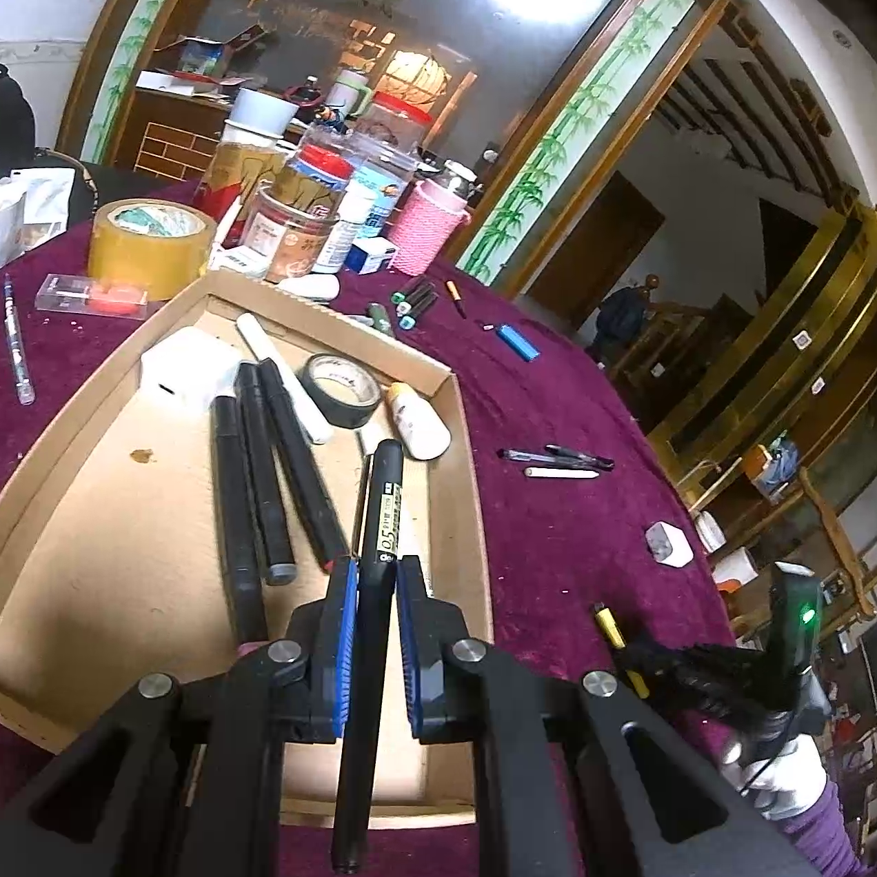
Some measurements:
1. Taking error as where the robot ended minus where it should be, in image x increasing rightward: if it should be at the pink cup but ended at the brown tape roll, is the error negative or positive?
Negative
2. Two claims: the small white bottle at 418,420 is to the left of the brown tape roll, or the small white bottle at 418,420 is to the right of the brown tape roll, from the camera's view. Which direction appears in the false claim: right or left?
Left
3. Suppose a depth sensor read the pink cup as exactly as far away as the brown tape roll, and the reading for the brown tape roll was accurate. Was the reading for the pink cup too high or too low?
Too low
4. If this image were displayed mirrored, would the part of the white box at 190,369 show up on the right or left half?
Right
